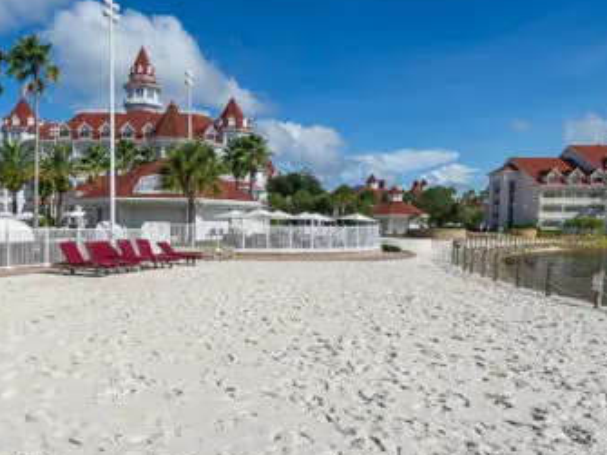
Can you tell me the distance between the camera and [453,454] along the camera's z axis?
4136 millimetres

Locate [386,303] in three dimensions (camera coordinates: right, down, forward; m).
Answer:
(1.72, 1.68, 12.67)

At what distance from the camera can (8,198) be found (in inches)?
2532

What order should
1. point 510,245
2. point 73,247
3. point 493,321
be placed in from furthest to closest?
point 510,245
point 73,247
point 493,321

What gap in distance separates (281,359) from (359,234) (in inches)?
1130

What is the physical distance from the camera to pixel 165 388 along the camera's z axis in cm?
542

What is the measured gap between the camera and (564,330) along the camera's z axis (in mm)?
9820

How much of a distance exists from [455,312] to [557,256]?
42.8 m

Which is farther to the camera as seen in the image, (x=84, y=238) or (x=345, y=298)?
(x=84, y=238)

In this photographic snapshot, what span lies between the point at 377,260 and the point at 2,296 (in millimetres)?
20701

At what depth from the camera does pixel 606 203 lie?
81.4m

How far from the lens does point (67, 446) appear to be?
3.90 metres

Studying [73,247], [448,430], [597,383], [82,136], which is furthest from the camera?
[82,136]

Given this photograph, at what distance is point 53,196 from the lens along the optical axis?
165ft

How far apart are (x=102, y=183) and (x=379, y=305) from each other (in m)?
32.7

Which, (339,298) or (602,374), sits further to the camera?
(339,298)

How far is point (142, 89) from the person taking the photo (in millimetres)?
72386

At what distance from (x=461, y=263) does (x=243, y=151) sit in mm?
26895

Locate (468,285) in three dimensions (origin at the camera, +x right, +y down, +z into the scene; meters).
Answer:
(4.83, 1.81, 17.94)

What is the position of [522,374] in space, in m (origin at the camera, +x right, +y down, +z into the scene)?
(2.37, 1.65, 6.61)

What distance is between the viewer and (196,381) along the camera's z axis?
5727mm

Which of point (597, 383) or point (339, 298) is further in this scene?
point (339, 298)

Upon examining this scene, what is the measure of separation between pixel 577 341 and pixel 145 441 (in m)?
7.01
